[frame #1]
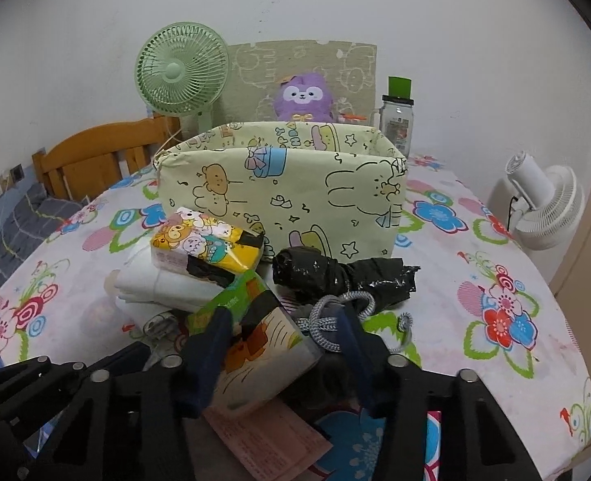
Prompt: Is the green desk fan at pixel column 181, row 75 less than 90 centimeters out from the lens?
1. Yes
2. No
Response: 1. Yes

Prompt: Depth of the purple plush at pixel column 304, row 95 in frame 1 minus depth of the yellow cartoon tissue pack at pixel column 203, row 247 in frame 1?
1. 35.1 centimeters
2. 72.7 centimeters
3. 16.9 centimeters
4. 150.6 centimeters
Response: 1. 35.1 centimeters

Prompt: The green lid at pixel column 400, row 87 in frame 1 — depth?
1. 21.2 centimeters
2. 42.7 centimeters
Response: 2. 42.7 centimeters

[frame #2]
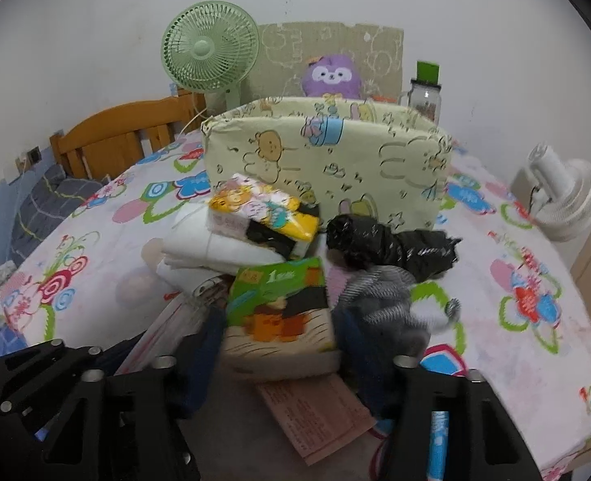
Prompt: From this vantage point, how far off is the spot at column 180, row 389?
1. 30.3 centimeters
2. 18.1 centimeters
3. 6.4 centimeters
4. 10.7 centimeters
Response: 3. 6.4 centimeters

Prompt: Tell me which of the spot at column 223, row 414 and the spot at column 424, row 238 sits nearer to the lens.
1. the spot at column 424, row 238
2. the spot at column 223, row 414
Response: 2. the spot at column 223, row 414

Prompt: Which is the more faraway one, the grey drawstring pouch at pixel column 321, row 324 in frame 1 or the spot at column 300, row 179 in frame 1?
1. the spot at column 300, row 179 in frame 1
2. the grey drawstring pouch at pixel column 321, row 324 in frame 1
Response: 1. the spot at column 300, row 179 in frame 1

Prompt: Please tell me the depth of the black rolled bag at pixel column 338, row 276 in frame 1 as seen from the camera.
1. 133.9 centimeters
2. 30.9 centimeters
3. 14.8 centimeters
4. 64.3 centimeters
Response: 3. 14.8 centimeters

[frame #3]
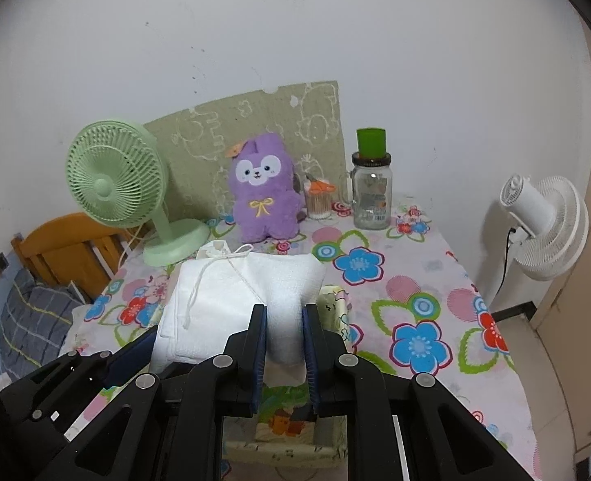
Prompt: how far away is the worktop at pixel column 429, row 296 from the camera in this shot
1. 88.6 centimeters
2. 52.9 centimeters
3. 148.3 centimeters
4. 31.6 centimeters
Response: 4. 31.6 centimeters

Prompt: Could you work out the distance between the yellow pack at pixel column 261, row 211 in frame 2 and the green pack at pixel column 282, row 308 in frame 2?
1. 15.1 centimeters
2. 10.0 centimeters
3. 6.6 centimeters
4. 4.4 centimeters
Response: 3. 6.6 centimeters

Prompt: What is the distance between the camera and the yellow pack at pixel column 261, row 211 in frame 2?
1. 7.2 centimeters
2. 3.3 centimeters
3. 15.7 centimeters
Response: 3. 15.7 centimeters

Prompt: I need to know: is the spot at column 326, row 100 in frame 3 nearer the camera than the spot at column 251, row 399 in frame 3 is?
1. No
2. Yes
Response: 1. No

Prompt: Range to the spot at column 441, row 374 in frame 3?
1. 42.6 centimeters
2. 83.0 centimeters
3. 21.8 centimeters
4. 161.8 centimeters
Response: 3. 21.8 centimeters

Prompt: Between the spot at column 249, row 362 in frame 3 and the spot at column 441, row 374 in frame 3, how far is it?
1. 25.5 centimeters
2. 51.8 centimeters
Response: 1. 25.5 centimeters

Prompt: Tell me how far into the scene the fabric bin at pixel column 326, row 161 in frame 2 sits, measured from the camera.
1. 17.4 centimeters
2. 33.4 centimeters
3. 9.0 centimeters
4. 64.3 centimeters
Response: 1. 17.4 centimeters

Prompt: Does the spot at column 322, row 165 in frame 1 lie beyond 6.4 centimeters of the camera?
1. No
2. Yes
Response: 2. Yes

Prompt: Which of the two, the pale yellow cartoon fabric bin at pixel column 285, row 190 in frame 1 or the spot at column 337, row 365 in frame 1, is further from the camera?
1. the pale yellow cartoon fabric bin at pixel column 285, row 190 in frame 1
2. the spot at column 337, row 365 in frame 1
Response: 1. the pale yellow cartoon fabric bin at pixel column 285, row 190 in frame 1

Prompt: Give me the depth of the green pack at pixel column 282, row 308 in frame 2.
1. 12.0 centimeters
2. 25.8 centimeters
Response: 1. 12.0 centimeters

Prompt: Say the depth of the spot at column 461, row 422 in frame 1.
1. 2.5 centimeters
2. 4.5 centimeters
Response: 2. 4.5 centimeters

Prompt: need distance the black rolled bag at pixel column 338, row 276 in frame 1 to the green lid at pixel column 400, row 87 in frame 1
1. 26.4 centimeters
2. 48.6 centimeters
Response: 2. 48.6 centimeters

